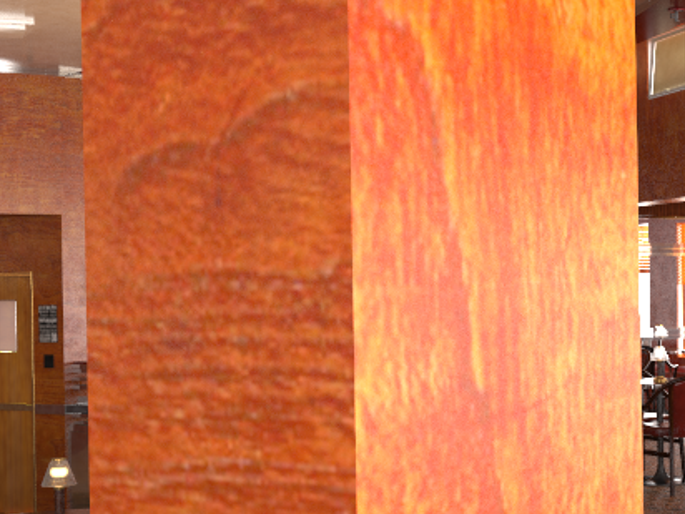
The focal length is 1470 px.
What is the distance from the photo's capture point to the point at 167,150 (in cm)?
104

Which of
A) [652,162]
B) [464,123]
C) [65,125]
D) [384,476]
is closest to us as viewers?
[384,476]

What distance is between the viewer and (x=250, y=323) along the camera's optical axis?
0.98 m

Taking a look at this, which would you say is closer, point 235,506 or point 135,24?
point 235,506

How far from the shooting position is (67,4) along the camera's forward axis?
9407mm

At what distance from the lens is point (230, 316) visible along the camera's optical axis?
1.00 meters

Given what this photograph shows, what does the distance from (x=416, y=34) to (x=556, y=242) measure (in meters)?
0.21

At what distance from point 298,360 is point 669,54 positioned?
10.5 m

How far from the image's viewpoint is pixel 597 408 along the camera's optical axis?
1120 mm

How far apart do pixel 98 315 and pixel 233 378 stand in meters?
0.15

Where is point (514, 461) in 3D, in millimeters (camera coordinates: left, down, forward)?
(-122, 145, 1039)

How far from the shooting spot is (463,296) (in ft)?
3.28

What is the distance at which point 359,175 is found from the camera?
0.93m

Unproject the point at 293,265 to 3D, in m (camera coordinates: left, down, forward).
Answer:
(0.03, 0.01, 0.96)

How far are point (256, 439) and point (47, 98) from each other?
1148 cm

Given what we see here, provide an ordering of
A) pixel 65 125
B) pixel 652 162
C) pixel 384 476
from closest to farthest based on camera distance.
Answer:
pixel 384 476 < pixel 652 162 < pixel 65 125

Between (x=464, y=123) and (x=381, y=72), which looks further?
(x=464, y=123)

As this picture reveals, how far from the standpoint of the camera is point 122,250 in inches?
42.4

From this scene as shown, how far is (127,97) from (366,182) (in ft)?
0.74

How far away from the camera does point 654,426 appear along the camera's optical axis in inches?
386

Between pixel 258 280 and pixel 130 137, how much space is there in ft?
0.54

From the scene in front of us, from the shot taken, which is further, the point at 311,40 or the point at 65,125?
the point at 65,125

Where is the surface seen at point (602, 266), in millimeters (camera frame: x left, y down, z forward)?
(-201, 8, 1128)
